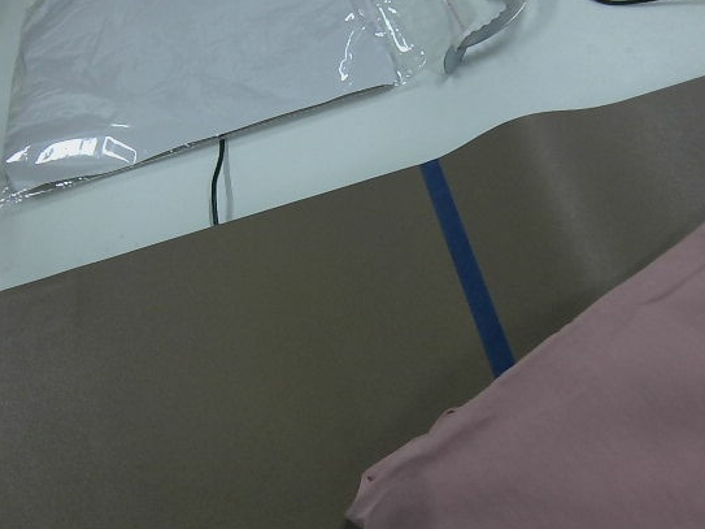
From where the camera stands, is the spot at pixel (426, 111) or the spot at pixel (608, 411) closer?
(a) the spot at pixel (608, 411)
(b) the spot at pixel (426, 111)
(a)
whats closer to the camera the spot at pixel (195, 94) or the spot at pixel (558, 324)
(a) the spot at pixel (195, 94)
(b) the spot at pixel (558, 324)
(b)
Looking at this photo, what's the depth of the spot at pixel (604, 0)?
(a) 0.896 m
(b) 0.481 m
(b)
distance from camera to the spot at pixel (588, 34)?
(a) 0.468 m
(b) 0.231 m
(a)
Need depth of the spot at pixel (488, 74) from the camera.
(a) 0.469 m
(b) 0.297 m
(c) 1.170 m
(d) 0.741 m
(a)
